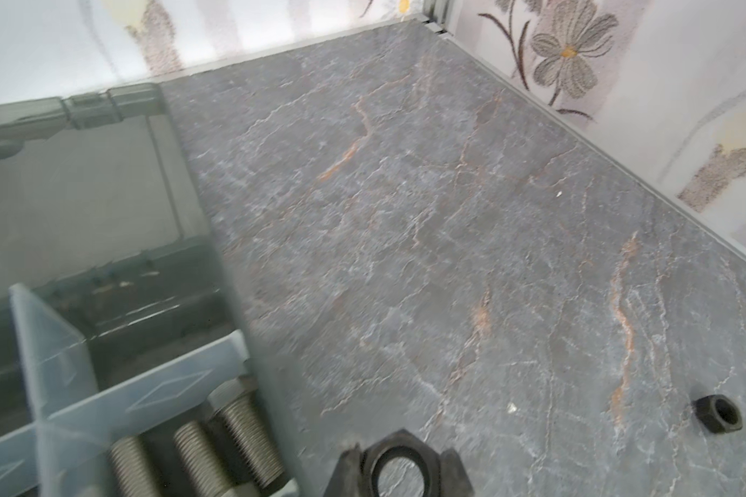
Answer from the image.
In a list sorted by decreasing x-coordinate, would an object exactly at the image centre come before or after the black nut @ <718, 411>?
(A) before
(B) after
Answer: (B)
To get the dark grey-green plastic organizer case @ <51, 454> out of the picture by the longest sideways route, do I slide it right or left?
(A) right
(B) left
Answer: (A)
